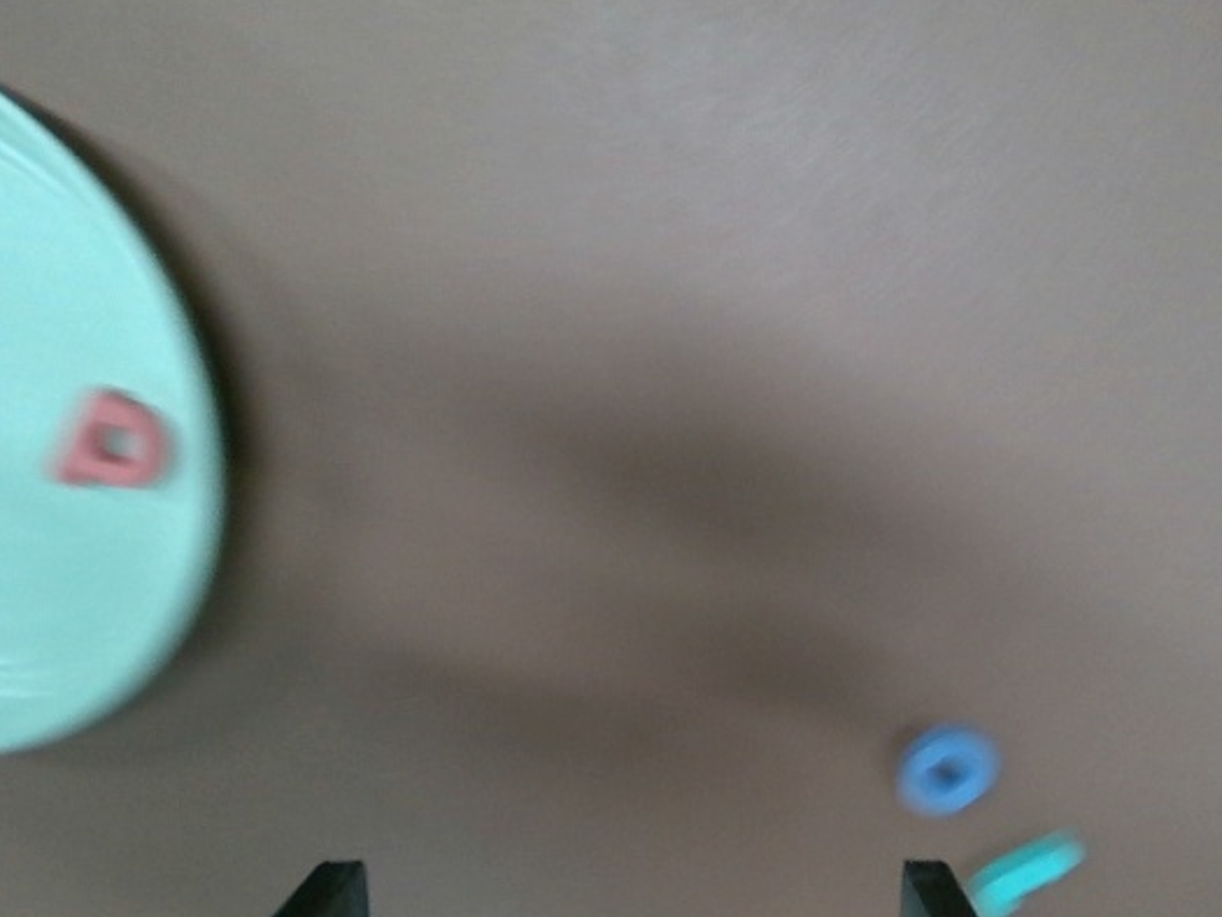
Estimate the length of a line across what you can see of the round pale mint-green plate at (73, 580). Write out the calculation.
True span ≈ 15.4 cm
Opposite edges: (82, 166), (82, 724)
Span in pixels = 724 - 166 = 558 px
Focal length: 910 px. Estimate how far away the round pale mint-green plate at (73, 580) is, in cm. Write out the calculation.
Distance = focal length × true span / span in pixels = 910 × 15.4 / 558 = 25.1 cm
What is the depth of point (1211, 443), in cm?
24.9
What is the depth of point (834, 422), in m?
0.252
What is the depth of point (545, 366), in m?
0.251
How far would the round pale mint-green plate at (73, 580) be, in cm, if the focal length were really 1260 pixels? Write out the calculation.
Distance = focal length × true span / span in pixels = 1260 × 15.4 / 558 = 34.8 cm
